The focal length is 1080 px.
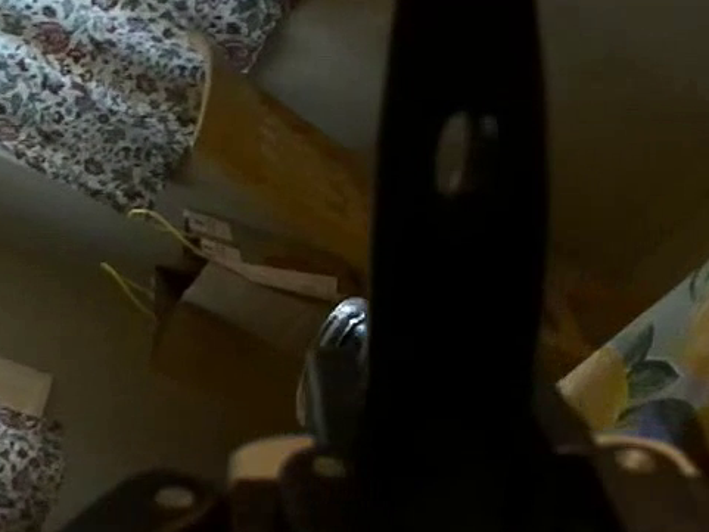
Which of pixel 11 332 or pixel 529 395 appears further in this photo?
pixel 11 332

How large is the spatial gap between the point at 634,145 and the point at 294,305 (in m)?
0.80

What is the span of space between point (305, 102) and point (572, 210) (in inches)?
22.58

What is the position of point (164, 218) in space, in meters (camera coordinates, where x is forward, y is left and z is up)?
(1.819, 0.326, 0.080)

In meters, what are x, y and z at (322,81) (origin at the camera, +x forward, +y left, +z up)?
(1.998, 0.063, 0.338)

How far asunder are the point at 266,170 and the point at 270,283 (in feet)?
0.75

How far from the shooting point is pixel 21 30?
6.056 ft

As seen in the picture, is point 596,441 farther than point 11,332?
No

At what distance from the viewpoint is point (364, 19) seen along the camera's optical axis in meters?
1.92

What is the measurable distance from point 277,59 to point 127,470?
0.79 metres

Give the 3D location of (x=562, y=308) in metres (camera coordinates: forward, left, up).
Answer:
(1.737, -0.319, -0.068)

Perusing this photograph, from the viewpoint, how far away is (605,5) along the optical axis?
189.8 centimetres

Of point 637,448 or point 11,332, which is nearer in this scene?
point 637,448

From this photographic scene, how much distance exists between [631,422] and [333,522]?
596 millimetres

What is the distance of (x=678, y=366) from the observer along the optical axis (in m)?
0.68

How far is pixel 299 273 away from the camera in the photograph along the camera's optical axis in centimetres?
163.5

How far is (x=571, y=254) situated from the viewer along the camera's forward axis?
2260 millimetres

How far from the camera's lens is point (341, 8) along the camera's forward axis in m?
1.90

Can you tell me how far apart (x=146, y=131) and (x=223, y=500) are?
1908 millimetres

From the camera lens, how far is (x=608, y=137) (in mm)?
2074

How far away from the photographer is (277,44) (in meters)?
1.95
